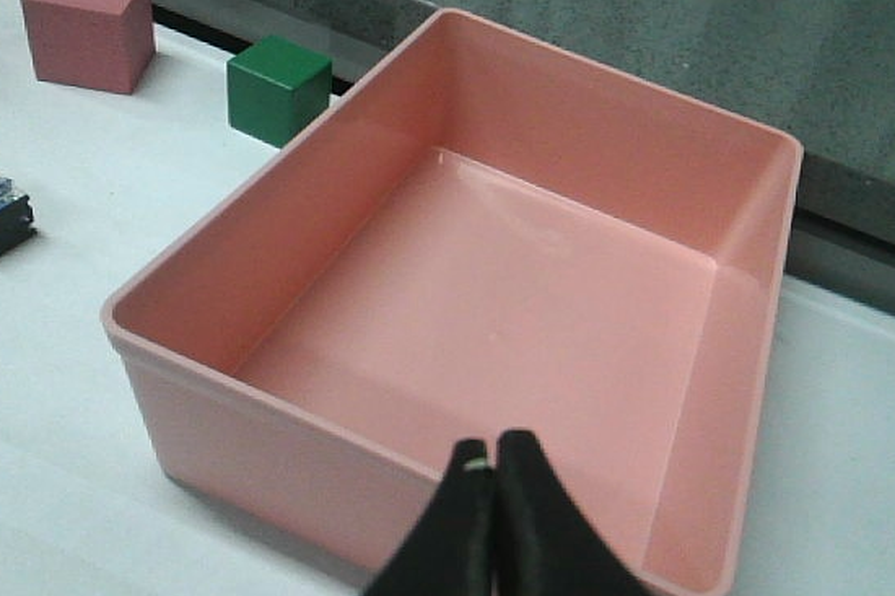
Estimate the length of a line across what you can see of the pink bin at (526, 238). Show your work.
True size: about 25.6 cm
Opposite edges: (168, 250), (769, 346)
Size in pixels = sqrt((769 - 168)^2 + (346 - 250)^2) = 609 px
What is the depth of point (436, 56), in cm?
50.9
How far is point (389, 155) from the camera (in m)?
0.496
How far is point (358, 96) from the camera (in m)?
0.425
